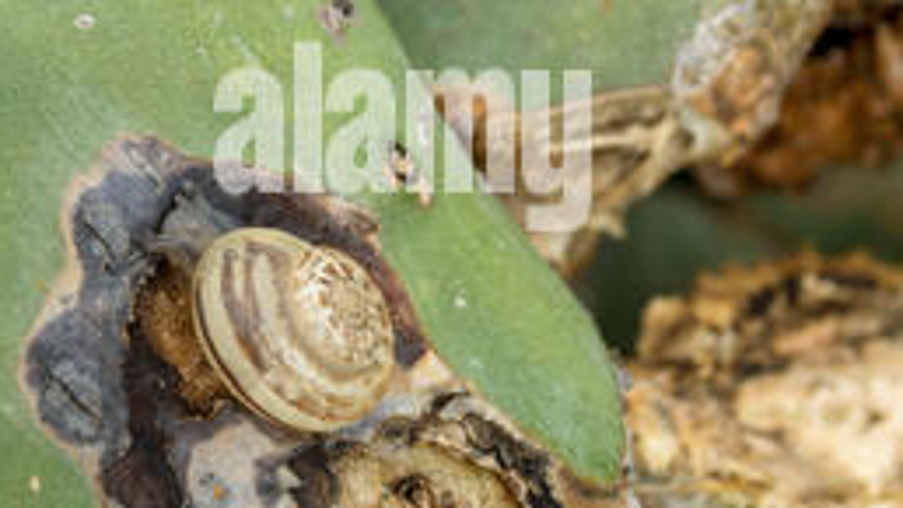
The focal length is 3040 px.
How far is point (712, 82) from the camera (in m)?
0.279
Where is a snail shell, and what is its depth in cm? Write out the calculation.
Position in the image: (295, 327)
Edges: (211, 246), (376, 404)
Size in pixels = √((376 - 211)² + (404 - 246)²) = 228 px
True size ≈ 1.6 cm
Depth = focal length · true size / size in pixels = 3040 · 1.6 / 228 = 21.3 cm
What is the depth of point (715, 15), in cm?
27.7
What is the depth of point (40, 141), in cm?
22.0
